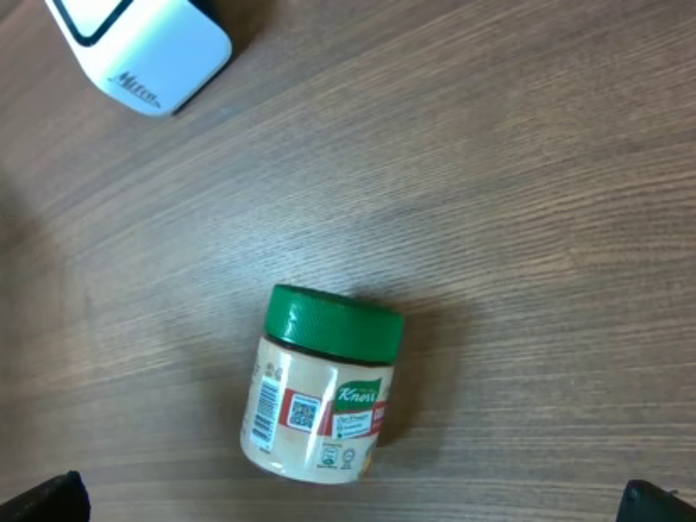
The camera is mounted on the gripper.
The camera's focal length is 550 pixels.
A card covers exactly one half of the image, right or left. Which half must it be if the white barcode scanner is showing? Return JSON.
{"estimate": "right"}
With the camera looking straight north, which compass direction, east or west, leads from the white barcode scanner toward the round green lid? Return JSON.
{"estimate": "east"}
